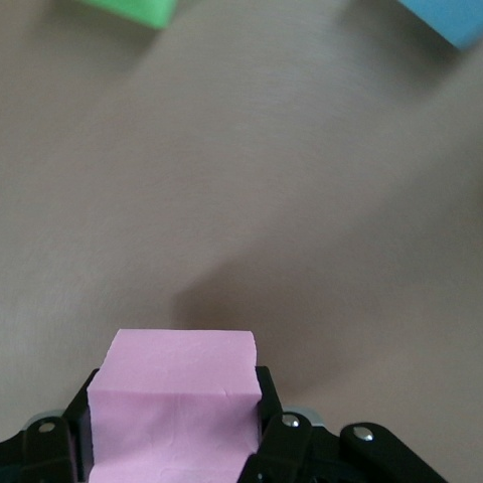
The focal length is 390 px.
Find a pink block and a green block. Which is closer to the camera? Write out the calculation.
Pink block: at (175, 394), depth ≈ 12.5 cm
Green block: at (148, 17), depth ≈ 19.3 cm
Comparison: 12.5 < 19.3
Closer: pink block
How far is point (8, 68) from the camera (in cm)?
20.8
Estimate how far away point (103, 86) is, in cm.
20.5
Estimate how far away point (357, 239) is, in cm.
20.1
